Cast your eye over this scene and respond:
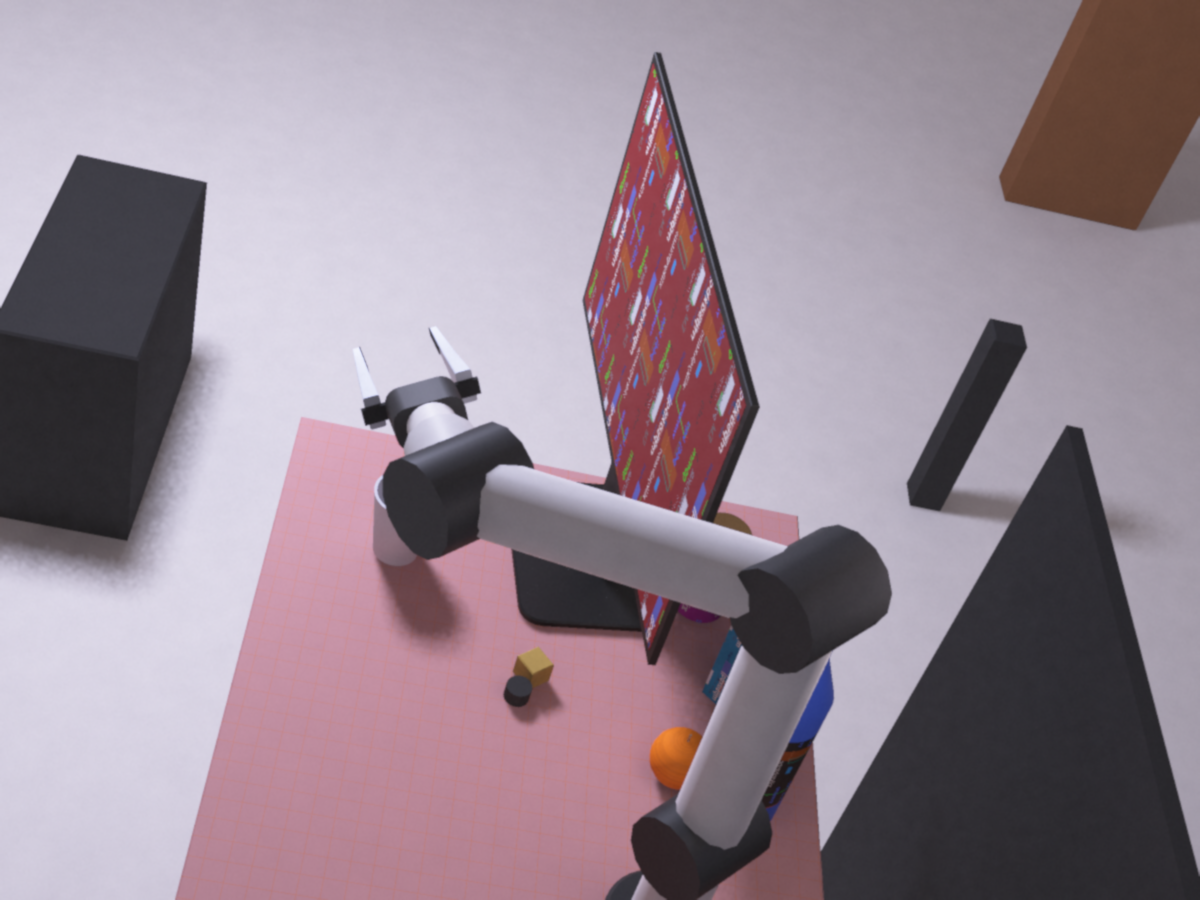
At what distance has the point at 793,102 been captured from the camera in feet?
15.049

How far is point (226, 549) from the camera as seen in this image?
2954 millimetres

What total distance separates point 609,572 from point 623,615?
1.895 ft

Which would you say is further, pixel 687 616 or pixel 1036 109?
pixel 1036 109

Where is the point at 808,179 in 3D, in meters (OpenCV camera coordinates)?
(0.540, -0.701, 4.314)

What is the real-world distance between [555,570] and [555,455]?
1484mm

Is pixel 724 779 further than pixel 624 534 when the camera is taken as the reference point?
Yes

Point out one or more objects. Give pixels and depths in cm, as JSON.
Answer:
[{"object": "cube", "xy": [534, 666], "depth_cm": 172.3}]

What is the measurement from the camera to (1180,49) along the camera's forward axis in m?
4.144

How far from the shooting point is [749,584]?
3.986 feet

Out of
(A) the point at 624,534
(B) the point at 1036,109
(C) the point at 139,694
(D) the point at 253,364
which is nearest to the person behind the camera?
(A) the point at 624,534

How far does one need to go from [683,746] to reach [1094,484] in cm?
57.1

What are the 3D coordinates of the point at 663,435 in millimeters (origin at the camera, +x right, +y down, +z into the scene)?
(61, -14, 1610)

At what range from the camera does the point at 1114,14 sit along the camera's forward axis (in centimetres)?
408.8

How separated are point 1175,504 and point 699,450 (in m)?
2.494

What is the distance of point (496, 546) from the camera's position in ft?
6.142

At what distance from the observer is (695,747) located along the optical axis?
165.9 cm

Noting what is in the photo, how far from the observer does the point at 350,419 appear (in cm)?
326.8
